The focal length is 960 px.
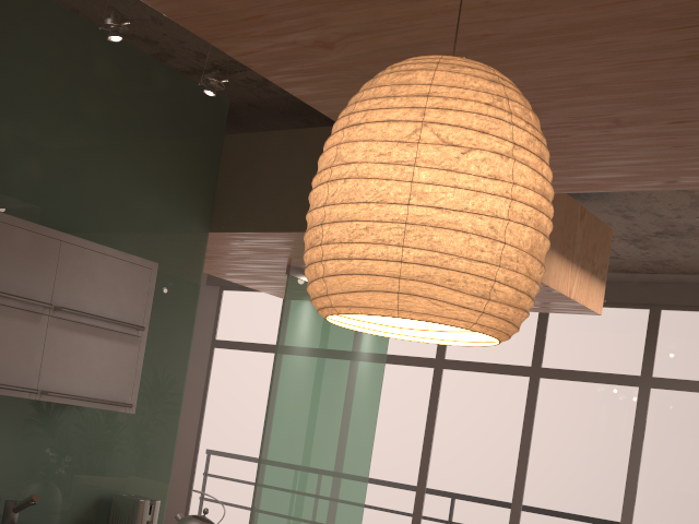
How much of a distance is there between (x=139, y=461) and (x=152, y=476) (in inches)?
5.6

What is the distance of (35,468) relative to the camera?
456 cm

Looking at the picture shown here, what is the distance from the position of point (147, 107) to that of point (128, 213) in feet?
1.88

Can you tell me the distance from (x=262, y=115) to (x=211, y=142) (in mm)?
452

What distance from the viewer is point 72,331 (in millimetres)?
4290

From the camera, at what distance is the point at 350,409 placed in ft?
22.5

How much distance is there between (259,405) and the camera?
10708mm

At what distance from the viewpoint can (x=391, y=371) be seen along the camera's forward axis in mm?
9857

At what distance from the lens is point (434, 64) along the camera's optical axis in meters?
1.59

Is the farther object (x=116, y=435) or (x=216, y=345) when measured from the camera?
(x=216, y=345)

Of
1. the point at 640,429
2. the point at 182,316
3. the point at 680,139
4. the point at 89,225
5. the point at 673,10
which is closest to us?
the point at 673,10

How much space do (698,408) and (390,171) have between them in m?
7.35

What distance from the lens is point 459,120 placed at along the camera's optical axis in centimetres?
151

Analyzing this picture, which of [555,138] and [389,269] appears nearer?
[389,269]

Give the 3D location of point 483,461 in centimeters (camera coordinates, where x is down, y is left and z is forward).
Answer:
(189, -128, 906)

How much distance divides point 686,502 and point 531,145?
723 centimetres

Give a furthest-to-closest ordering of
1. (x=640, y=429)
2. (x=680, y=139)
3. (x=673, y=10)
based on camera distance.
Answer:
(x=640, y=429)
(x=680, y=139)
(x=673, y=10)

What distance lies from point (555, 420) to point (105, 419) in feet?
16.5

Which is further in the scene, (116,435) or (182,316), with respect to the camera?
(182,316)

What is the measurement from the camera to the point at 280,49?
328 centimetres

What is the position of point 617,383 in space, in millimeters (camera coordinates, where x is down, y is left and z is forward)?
(1077, -2368, 8543)

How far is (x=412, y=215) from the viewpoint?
147cm

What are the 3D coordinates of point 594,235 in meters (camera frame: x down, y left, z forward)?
(-0.16, -1.55, 6.26)
